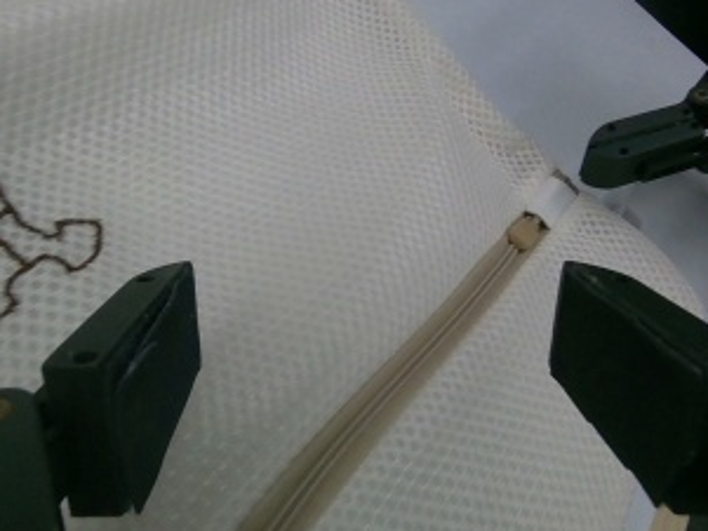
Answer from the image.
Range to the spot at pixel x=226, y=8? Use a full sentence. The spot at pixel x=226, y=8 is at a depth of 19.6 centimetres.
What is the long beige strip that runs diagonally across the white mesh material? It is a zipper.
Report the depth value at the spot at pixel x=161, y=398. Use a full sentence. The distance between the lens and the spot at pixel x=161, y=398 is 8.0 centimetres.
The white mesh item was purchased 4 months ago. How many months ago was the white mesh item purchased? 4 months ago.
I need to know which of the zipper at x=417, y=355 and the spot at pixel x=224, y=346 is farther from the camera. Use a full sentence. Of the zipper at x=417, y=355 and the spot at pixel x=224, y=346, the one sitting further away is the zipper at x=417, y=355.
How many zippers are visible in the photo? One zipper.
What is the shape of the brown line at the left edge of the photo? It is an irregular, winding outline with rounded bends.
